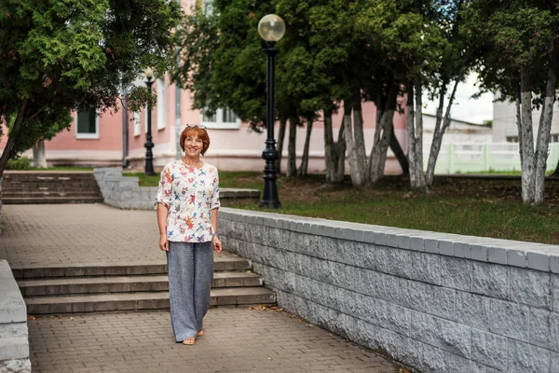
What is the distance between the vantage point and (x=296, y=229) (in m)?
9.89

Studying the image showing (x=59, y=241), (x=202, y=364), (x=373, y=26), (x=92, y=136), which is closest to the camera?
(x=202, y=364)

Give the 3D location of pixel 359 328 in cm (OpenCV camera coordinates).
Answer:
(75, 134, 845)

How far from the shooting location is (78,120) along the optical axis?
136 ft

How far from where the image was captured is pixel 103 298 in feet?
33.3

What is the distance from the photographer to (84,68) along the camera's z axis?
28.5 ft

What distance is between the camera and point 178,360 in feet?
25.4

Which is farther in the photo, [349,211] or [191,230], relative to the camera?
[349,211]

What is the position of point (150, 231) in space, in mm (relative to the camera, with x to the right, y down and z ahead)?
(-2283, 800, 15820)

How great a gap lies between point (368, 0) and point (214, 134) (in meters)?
15.6

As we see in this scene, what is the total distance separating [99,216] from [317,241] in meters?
11.1

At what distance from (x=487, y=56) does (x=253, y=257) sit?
9903mm

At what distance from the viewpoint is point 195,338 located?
8.50m

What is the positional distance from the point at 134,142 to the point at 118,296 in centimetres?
3092

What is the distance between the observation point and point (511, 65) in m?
15.8

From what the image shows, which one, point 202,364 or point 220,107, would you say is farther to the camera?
point 220,107

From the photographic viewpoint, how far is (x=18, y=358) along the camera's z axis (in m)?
6.16

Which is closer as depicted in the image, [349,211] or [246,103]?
[349,211]

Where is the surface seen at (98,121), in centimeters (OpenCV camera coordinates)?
(-846, -302, 4172)

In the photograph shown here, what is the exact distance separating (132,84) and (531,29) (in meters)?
7.68

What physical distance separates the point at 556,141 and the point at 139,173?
77.3 ft

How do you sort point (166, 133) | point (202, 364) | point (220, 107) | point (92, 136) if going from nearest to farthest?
point (202, 364) → point (220, 107) → point (166, 133) → point (92, 136)

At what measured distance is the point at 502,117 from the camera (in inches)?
1912
